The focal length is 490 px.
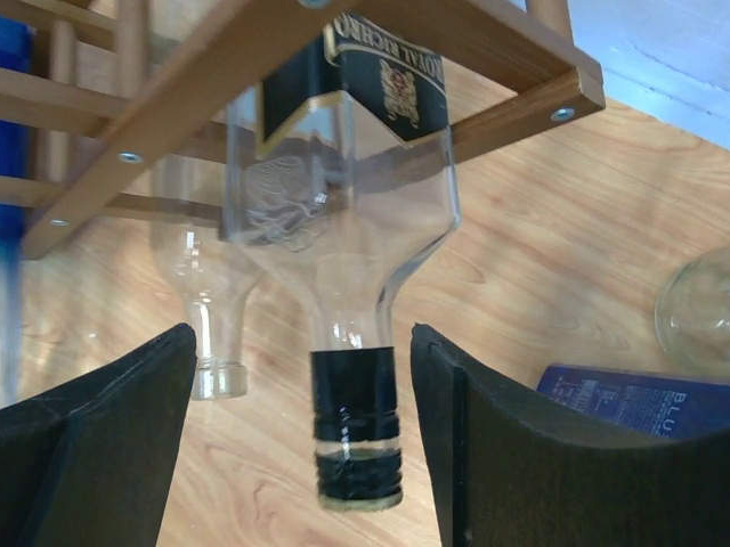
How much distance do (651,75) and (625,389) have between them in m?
0.240

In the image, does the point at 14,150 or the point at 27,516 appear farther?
the point at 14,150

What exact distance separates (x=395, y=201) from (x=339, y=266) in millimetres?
27

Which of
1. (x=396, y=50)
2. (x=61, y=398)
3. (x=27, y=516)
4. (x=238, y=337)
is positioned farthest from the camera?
(x=238, y=337)

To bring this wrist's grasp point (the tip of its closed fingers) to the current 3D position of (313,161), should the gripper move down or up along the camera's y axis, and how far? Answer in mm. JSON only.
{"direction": "up", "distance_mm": 53}

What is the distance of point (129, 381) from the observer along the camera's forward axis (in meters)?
0.094

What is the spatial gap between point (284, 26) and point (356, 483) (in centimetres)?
13.1

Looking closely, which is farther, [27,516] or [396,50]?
[396,50]

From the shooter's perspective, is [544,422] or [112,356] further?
[112,356]

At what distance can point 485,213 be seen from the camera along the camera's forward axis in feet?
1.074

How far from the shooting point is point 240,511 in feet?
0.989

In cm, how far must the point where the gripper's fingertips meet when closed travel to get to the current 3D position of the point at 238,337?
11.8

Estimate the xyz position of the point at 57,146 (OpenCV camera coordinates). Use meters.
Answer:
(-0.160, -0.066, 0.239)

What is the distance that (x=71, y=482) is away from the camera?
71mm

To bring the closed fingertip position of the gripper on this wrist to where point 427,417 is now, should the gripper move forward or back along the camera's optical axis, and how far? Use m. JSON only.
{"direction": "back", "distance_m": 0.023}

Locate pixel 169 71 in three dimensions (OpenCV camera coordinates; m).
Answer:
(-0.053, -0.055, 0.127)

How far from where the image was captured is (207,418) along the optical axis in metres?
0.310

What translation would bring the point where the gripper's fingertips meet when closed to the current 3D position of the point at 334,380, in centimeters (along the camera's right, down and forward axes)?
(0.9, 1.5, 0.9)

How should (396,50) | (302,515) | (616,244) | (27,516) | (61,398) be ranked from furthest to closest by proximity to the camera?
(616,244)
(302,515)
(396,50)
(61,398)
(27,516)

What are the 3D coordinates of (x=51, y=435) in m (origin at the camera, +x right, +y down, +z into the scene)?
(-0.045, 0.023, 0.066)

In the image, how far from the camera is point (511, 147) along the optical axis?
33.3 cm

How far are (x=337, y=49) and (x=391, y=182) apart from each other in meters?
0.042

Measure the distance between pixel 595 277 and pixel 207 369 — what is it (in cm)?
24.2

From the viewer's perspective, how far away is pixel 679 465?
45 millimetres

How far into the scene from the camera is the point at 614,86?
0.347m

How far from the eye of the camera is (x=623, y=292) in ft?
1.046

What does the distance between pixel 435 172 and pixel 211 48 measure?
8.2 centimetres
